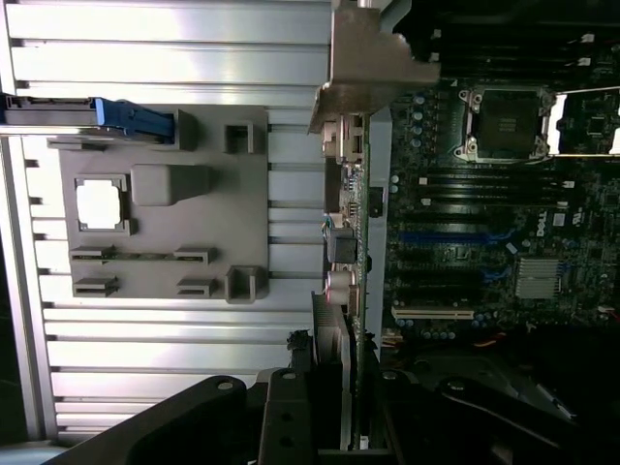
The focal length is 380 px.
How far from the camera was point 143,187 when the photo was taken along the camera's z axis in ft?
0.870

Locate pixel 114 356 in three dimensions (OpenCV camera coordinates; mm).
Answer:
(-229, 141, 446)

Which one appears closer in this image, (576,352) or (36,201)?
(576,352)

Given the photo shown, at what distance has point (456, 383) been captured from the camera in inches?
4.10

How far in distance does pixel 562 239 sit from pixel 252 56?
37.7cm

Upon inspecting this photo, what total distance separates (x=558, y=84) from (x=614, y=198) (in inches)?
5.31

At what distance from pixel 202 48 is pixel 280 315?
0.965 ft

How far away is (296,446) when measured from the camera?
0.074m

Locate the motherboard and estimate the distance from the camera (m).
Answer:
[504,281], 0.411 m

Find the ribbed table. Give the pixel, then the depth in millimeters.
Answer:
(175, 350), 443 millimeters

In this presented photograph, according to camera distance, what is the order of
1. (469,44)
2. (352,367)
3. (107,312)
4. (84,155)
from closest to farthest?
(352,367)
(469,44)
(84,155)
(107,312)

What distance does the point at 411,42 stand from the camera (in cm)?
36.7

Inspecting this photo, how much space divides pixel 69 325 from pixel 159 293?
12.1cm

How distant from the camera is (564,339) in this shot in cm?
39.0

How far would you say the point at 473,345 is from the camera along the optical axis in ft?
1.321

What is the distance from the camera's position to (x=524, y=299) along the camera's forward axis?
415mm

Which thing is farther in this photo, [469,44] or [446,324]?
[446,324]

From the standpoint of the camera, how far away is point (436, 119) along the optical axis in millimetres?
377

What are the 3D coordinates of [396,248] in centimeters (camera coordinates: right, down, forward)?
(9.3, 1.2, 40.4)
